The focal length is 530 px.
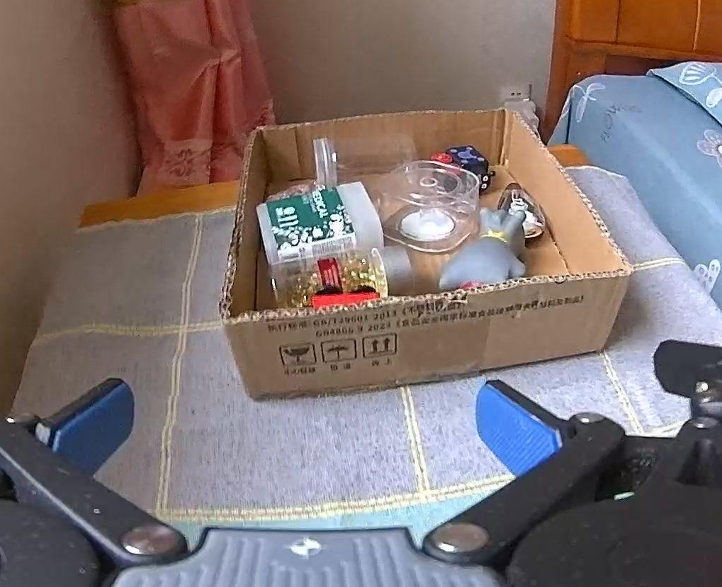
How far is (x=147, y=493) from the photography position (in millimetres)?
281

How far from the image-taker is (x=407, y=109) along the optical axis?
4.021 feet

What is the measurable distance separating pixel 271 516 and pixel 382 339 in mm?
120

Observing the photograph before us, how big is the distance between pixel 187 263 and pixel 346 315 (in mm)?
203

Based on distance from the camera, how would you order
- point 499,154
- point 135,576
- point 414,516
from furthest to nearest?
point 499,154
point 414,516
point 135,576

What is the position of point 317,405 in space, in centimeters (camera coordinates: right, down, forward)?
(-2.7, 7.1, 33.0)

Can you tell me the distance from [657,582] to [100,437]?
114 millimetres

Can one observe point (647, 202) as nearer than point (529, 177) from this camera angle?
No

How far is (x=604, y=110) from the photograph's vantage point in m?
0.92

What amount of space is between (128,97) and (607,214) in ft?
2.63

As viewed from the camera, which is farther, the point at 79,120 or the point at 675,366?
the point at 79,120

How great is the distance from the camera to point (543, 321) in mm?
312

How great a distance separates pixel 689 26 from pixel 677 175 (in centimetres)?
53.9

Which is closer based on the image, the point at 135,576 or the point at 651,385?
the point at 135,576

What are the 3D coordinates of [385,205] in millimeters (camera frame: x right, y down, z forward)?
(22, -76, 452)

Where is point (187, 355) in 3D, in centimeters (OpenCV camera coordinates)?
(-12.2, 4.5, 35.9)

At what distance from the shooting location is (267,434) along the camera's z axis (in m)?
0.31

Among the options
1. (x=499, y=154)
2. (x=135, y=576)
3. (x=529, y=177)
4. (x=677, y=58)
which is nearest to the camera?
(x=135, y=576)

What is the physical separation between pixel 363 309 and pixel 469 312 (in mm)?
62

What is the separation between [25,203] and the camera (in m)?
0.47

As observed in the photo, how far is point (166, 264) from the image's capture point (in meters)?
0.43

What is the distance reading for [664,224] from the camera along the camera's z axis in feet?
2.55

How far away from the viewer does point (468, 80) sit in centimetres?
119.6
